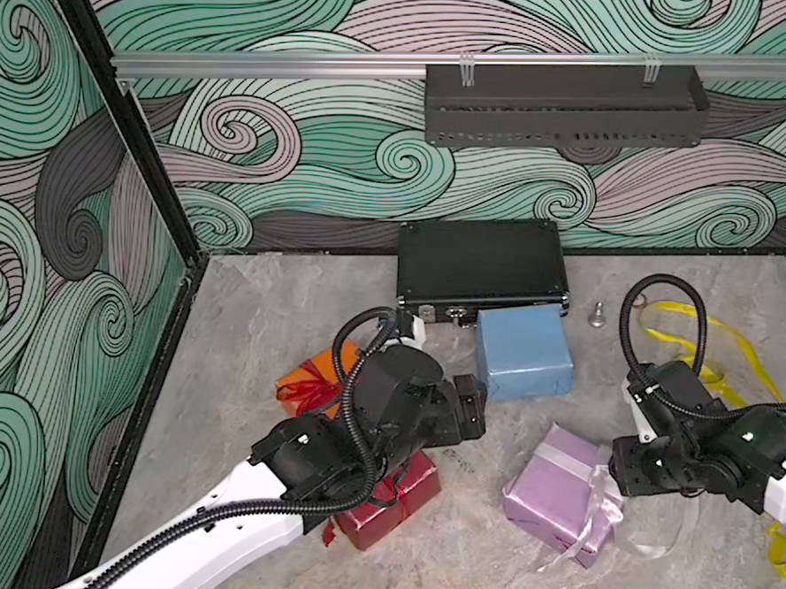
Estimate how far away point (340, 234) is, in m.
1.241
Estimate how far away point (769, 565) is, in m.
0.866
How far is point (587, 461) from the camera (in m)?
0.873
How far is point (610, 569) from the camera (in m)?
0.857
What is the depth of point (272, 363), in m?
1.075
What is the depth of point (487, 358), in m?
0.991
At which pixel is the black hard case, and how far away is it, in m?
(448, 269), 1.162 m
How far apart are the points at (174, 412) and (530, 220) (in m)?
0.702
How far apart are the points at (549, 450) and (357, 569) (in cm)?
30.2
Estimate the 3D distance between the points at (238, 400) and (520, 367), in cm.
45.3
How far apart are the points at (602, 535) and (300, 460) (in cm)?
45.8
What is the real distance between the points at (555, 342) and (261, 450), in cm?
58.6
